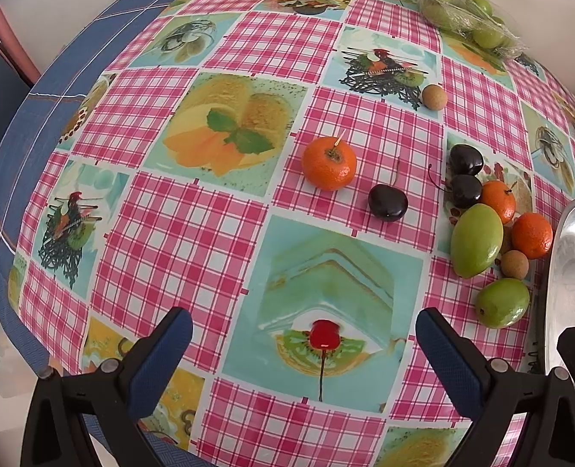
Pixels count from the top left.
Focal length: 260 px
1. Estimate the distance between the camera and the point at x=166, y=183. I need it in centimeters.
Roughly 19.4 cm
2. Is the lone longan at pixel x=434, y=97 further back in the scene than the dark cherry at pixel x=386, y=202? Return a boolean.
True
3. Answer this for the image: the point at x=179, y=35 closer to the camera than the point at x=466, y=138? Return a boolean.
False
